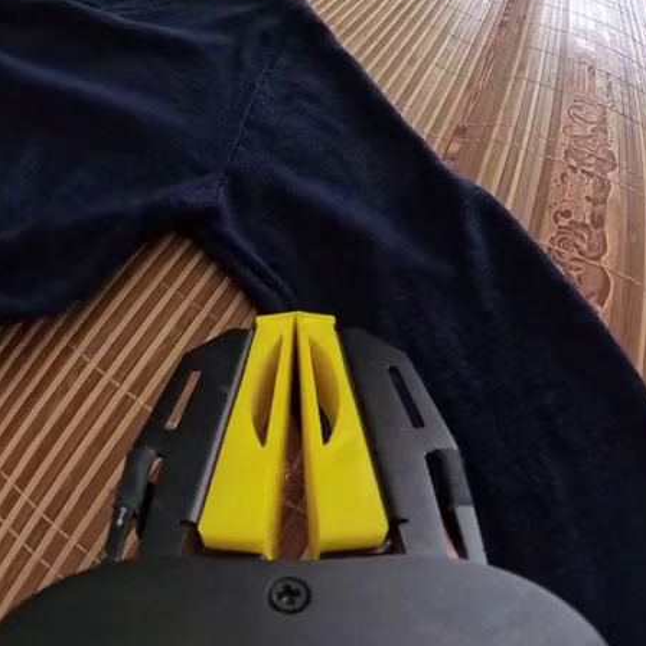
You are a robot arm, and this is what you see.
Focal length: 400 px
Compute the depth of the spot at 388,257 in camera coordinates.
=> Depth: 21.6 centimeters.
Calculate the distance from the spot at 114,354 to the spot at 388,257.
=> Around 16.2 centimeters.
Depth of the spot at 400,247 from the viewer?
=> Roughly 22.0 centimeters.
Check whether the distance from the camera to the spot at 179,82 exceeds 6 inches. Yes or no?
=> Yes
